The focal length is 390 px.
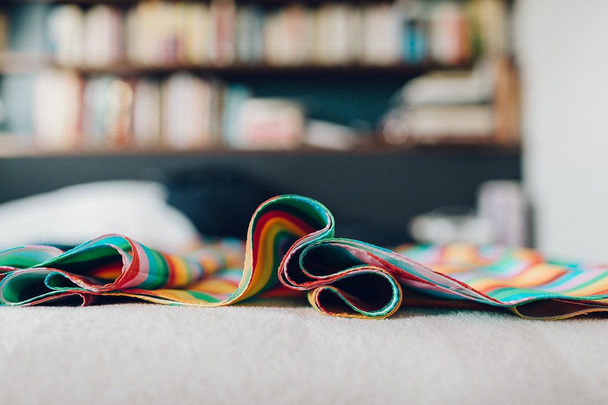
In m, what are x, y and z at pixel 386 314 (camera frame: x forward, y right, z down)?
(0.40, 0.08, 0.11)

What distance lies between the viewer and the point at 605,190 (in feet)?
3.78

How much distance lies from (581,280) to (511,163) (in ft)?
4.63

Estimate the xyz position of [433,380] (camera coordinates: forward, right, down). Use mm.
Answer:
(306, 101, 139)

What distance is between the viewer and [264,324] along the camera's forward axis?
1.26 ft

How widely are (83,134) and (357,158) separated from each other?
1188 mm

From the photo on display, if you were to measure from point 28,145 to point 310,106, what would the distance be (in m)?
1.25

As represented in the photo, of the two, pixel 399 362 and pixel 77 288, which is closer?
pixel 399 362

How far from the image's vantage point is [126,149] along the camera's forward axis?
1679 millimetres

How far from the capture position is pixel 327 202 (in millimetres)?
1778

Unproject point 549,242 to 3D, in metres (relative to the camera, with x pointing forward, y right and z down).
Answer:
(1.51, 0.94, 0.15)

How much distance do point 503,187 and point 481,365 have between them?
1544 millimetres

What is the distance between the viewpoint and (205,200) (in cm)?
141

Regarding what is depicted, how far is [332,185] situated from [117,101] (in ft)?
3.26

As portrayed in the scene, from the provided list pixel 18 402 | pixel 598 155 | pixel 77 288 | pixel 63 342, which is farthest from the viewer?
pixel 598 155

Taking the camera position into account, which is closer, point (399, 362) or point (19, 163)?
point (399, 362)

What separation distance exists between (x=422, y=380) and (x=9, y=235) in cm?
127

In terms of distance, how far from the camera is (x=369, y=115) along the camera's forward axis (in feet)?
6.07

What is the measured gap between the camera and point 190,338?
13.8 inches

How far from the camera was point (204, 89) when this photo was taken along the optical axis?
168 cm

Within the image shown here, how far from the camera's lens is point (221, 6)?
1689mm

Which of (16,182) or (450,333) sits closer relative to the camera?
(450,333)

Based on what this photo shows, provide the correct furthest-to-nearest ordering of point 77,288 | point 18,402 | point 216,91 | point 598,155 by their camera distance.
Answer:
point 216,91 > point 598,155 > point 77,288 > point 18,402
